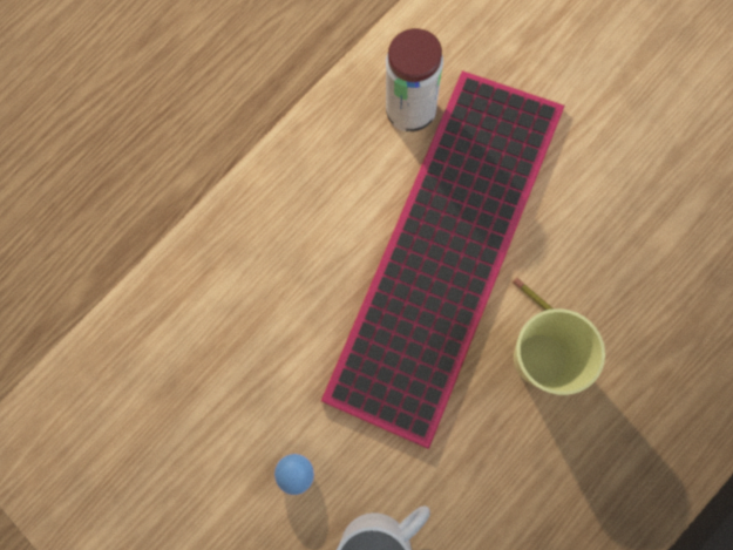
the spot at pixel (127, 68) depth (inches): 66.9
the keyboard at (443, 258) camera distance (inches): 30.9
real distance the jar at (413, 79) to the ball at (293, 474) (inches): 17.0
